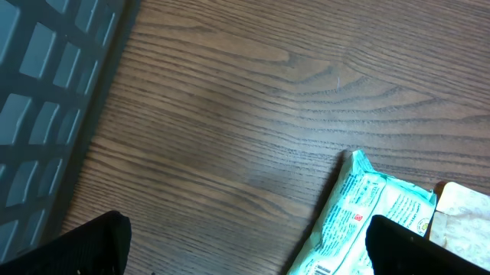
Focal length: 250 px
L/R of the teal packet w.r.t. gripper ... Right.
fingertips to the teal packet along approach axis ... 7.4 centimeters.
